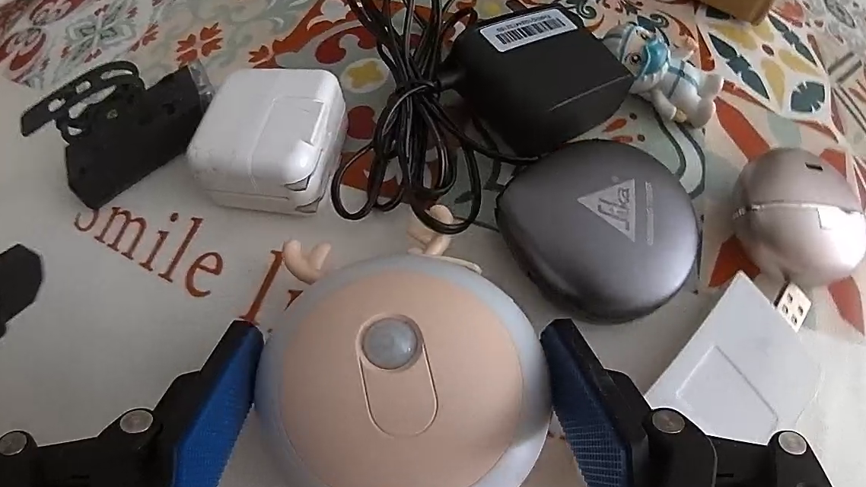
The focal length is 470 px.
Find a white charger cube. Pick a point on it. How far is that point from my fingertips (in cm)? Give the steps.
Where the fingertips would meet: pixel (404, 334), depth: about 12.9 cm
White charger cube: pixel (265, 149), depth: about 13.3 cm
Ahead = object depth - fingertip depth = 13.3 - 12.9 = 0.4 cm
Right of the fingertips: about -4.1 cm
Down from the fingertips: about -5.3 cm
Distance = sqrt(ahead^2 + right^2 + down^2) = sqrt(0.4^2 + (-4.1)^2 + (-5.3)^2) = 6.7 cm
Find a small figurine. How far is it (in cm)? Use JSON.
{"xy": [670, 84], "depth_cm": 15.0}
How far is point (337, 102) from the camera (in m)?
0.149
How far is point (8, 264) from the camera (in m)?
0.093
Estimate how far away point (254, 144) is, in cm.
13.4
